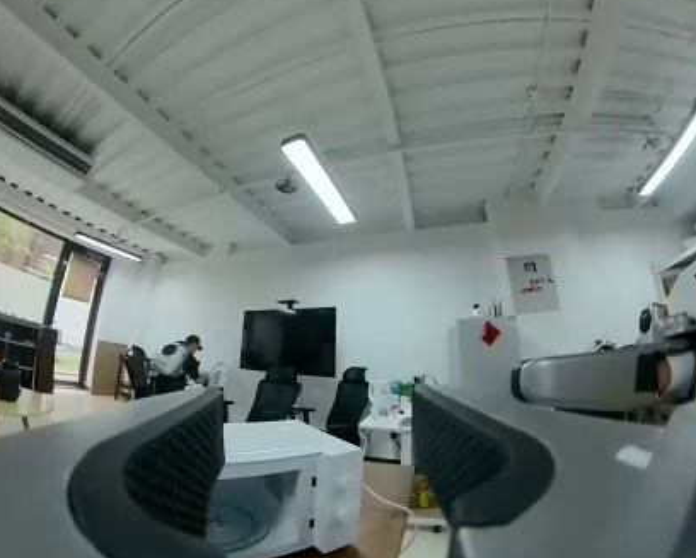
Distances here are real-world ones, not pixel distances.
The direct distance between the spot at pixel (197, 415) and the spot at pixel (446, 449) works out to 76 millimetres.
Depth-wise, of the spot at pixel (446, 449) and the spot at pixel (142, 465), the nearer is the spot at pixel (142, 465).
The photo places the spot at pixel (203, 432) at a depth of 65 millimetres.
